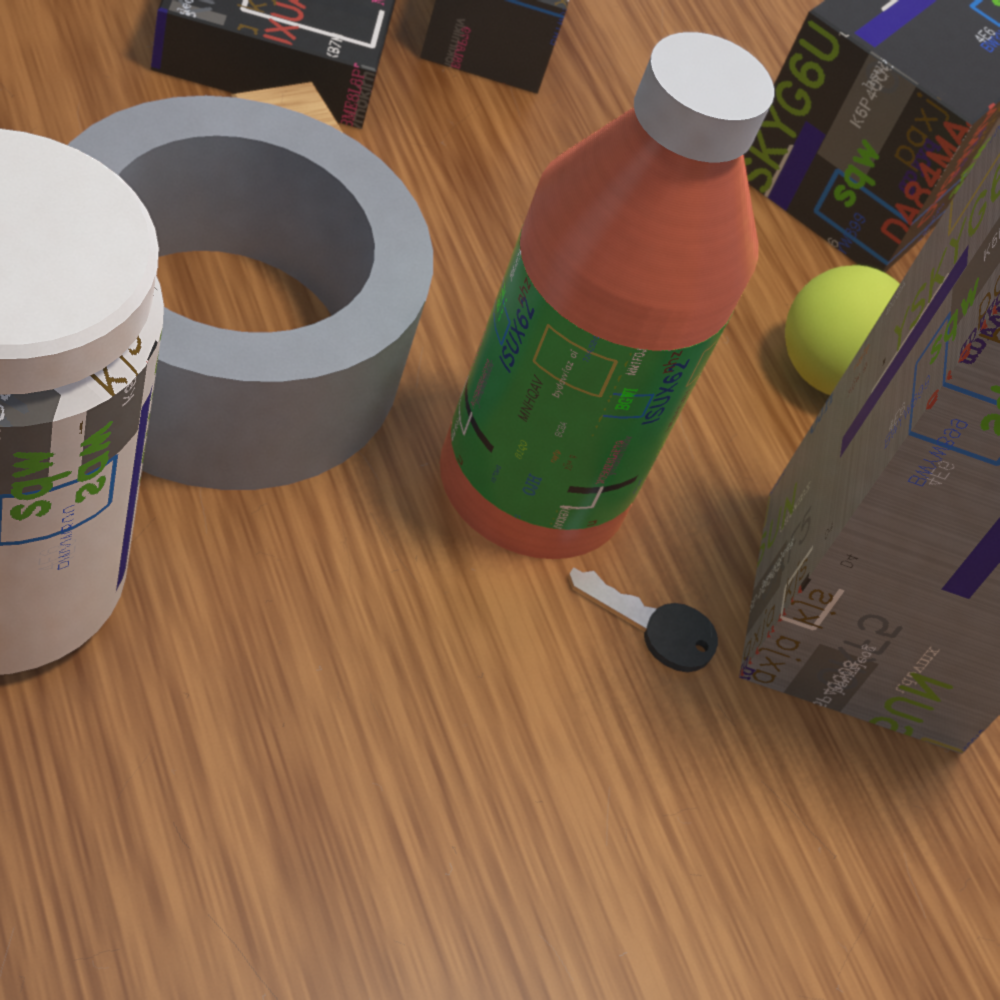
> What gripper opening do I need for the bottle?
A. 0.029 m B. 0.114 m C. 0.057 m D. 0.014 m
C
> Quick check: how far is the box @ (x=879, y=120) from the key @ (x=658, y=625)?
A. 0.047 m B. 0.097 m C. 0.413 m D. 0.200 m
D
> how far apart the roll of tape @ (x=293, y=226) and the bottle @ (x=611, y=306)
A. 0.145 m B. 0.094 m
A
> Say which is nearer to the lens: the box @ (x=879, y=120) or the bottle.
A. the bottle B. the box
A
